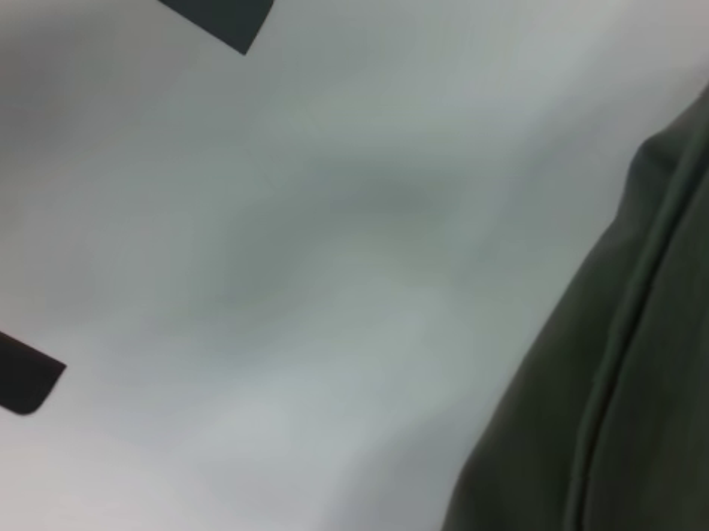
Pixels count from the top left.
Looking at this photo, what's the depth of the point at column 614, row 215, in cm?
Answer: 24.6
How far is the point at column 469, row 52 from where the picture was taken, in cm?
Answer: 24.9
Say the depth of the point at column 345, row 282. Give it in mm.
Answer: 240
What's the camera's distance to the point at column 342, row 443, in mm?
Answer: 235
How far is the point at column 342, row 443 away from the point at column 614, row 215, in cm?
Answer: 9.5
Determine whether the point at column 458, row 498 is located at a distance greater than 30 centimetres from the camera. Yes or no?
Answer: no
